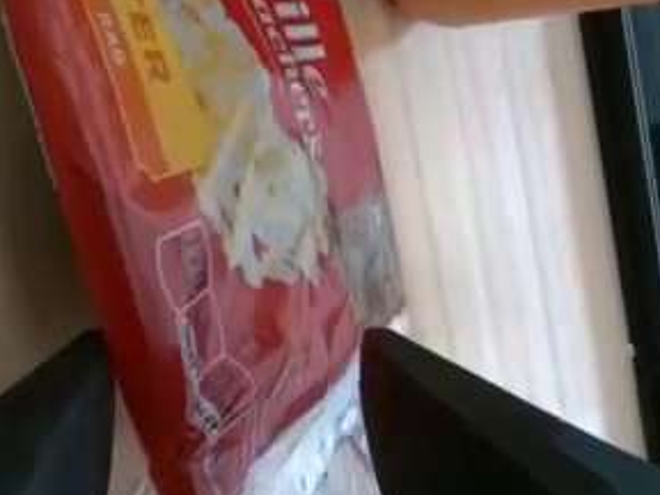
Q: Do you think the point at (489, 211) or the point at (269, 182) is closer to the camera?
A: The point at (269, 182).
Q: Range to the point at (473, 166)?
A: 0.268 metres.
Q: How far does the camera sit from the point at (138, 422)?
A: 0.097 metres.
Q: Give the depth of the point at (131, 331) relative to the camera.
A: 0.094 metres.
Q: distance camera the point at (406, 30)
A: 0.232 metres.
